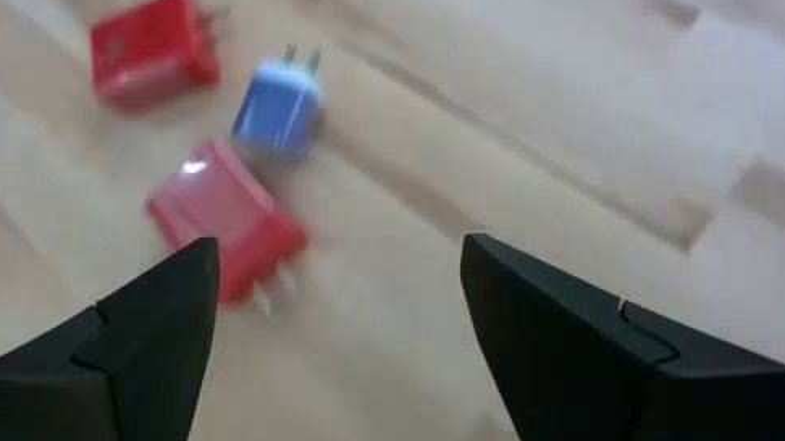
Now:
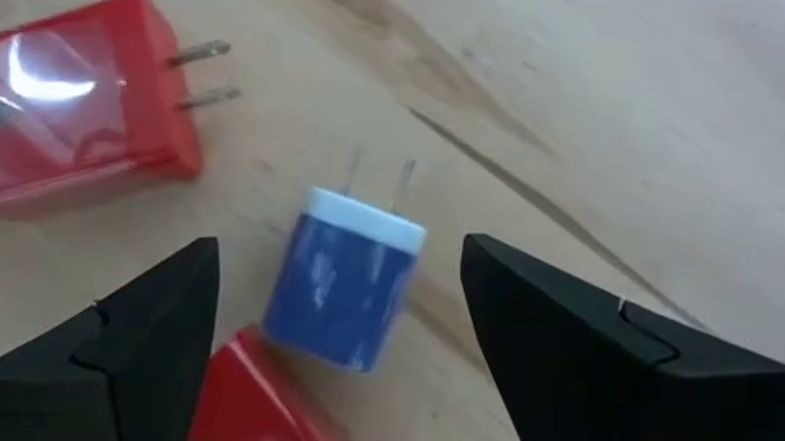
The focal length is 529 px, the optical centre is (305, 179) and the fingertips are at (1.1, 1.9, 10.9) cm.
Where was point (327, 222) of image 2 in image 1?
[269, 80]
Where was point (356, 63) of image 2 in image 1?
[301, 16]
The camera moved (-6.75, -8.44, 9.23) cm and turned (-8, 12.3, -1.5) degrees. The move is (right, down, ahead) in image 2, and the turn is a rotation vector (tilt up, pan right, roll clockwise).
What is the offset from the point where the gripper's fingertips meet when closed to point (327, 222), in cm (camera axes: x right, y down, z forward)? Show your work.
Same point in image 1: (269, 80)
Lens distortion: small
Without the rotation = (269, 80) rotated by (8, -12.3, 1.5) degrees = (151, -7)
Parallax in y = -7 - 222 = -229 px
Pixels from centre = -7 - 179 = -186 px
Depth = (focal length * move down - pixels from centre * move ahead) / parallax = (529 * (-8.44) - (-186) * 9.23) / (-229) = (-4464.76 - (-1716.78)) / (-229) = -2747.98 / (-229) = 12.0 cm
Right of the camera = (x - centre x) * depth / focal length = (327 - 305) * 12.0 / 529 = 0.5 cm
Down from the camera = (y - centre y) * depth / focal length = (222 - 179) * 12.0 / 529 = 1.0 cm
Offset = (right, down, depth) - fingertips = (0.5, 1.0, 12.0) - (1.1, 1.9, 10.9) = (-0.6, -0.9, 1.1) cm
If I closed now, would that point be between the fingertips? maybe
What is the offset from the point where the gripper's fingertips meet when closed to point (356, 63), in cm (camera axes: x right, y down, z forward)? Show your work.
Same point in image 1: (301, 16)
Lens distortion: small
Without the rotation = (301, 16) rotated by (8, -12.3, 1.5) degrees = (187, -76)
Parallax in x = 187 - 356 = -169 px
Pixels from centre = 187 - 305 = -118 px
Depth = (focal length * move right - pixels from centre * move ahead) / parallax = (529 * (-6.75) - (-118) * 9.23) / (-169) = (-3570.75 - (-1089.14)) / (-169) = -2481.61 / (-169) = 14.7 cm
Right of the camera = (x - centre x) * depth / focal length = (356 - 305) * 14.7 / 529 = 1.4 cm
Down from the camera = (y - centre y) * depth / focal length = (63 - 179) * 14.7 / 529 = -3.2 cm
Offset = (right, down, depth) - fingertips = (1.4, -3.2, 14.7) - (1.1, 1.9, 10.9) = (0.3, -5.1, 3.8) cm
If I closed now, would that point be between the fingertips? no
